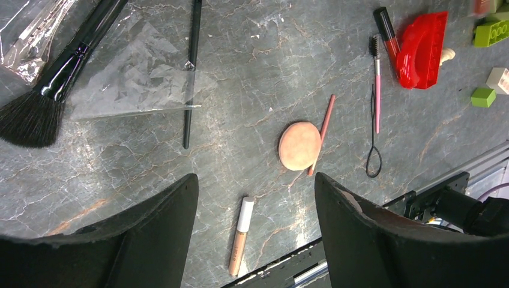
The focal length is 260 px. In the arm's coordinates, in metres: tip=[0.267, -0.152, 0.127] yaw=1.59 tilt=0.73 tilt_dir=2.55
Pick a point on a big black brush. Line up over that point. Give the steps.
Big black brush: pixel (30, 115)
Where the gripper would land: (199, 131)
Error right in the image ≈ -0.119 m
Error up in the image ≈ 0.030 m
Image right, in the arm's axes = (cos(yaw), sin(yaw)) = (cos(1.59), sin(1.59)) = (-0.019, 1.000)
Image up, in the arm's axes = (-sin(yaw), cos(yaw)) = (-1.000, -0.019)
Move = error right × image right + error up × image up = -0.119 × (-0.019, 1.000) + 0.030 × (-1.000, -0.019) = (-0.028, -0.120) m
Goal = tip + move = (0.267, -0.152) + (-0.028, -0.120) = (0.239, -0.272) m
Distance to move = √((-0.028)² + (-0.120)²) = 0.123 m
Lined up to begin with (within 0.02 m)? 0.123 ≥ 0.02, so no
